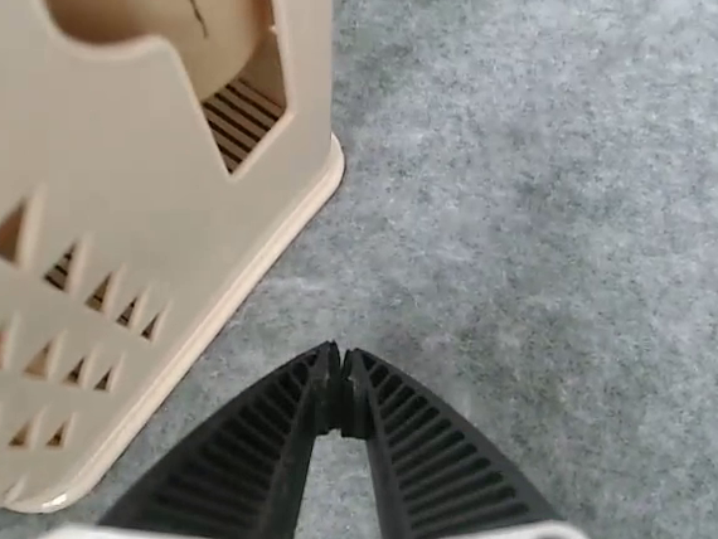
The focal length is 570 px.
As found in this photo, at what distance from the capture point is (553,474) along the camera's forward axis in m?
0.16

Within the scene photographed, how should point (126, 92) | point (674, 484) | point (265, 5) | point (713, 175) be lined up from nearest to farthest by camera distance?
point (126, 92) → point (265, 5) → point (674, 484) → point (713, 175)

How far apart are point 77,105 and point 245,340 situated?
4.23 inches

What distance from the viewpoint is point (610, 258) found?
0.18 metres

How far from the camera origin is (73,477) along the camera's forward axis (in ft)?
0.50

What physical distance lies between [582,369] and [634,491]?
0.119 ft

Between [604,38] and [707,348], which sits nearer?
[707,348]

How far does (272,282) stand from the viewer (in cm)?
17.9

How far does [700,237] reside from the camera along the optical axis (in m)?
0.18

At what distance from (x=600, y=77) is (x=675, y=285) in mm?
81

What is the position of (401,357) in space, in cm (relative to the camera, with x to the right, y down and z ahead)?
(1.3, 2.6, 17.1)

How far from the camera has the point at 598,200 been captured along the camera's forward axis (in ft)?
0.62

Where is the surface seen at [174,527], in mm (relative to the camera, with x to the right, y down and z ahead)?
(-25, 35, 79)

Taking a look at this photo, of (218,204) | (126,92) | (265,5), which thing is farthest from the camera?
(218,204)

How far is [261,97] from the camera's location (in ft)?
0.52

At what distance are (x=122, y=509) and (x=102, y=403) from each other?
65 mm

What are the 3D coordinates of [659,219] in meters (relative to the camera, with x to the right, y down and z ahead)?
(0.100, -0.017, 0.186)

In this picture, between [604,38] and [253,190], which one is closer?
[253,190]

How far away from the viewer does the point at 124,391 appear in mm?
147

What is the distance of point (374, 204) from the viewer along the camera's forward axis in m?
0.19

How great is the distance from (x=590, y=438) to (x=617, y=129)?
10.8 cm

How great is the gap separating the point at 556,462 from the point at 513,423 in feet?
0.05

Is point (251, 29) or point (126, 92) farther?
point (251, 29)
